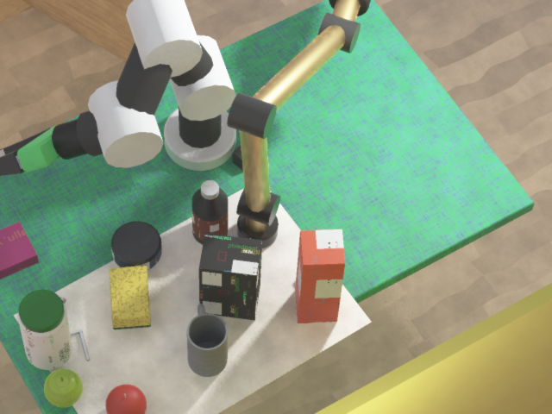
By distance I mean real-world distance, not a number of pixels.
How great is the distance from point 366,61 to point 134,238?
57.3 centimetres

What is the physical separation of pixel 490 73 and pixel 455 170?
1.136 m

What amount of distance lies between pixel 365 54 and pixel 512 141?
0.959 meters

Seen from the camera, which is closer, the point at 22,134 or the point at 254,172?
the point at 254,172

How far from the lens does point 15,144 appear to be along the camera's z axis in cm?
280.4

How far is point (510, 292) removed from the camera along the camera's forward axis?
3.695 meters

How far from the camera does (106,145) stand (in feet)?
8.555

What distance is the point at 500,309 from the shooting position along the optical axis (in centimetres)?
367.3

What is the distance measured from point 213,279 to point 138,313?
153 millimetres

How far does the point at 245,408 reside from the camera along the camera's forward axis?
3.530m

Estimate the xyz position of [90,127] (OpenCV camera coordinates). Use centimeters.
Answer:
(-29.9, -12.8, 264.5)

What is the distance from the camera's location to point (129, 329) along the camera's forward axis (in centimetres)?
273.4

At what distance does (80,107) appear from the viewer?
12.851 feet

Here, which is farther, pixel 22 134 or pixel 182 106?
pixel 22 134

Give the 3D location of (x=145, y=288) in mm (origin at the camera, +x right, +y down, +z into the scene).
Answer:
(-217, 135, 2731)

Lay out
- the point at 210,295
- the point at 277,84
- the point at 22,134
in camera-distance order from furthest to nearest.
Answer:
the point at 22,134, the point at 210,295, the point at 277,84

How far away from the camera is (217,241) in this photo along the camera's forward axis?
2.646 meters
